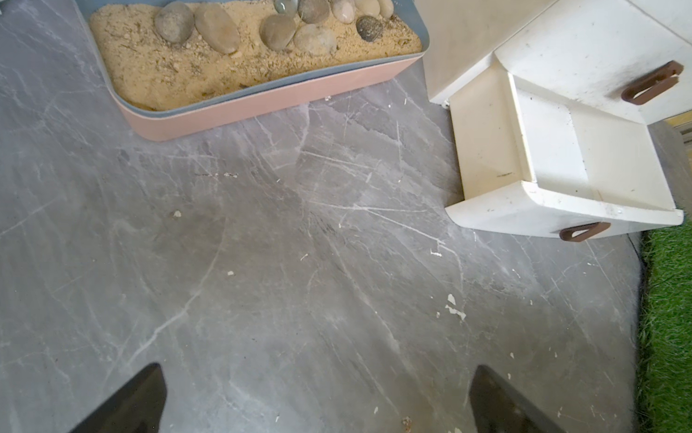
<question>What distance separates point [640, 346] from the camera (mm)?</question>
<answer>About 424 mm.</answer>
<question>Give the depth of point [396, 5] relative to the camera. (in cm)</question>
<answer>Somewhere near 30.0 cm.</answer>
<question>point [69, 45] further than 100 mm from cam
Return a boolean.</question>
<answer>true</answer>
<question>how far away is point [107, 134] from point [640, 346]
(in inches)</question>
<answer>Around 23.4 in.</answer>
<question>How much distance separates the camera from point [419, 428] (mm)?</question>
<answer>Point [419, 428] sits about 247 mm away.</answer>
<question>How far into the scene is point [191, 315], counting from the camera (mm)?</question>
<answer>Close to 186 mm.</answer>
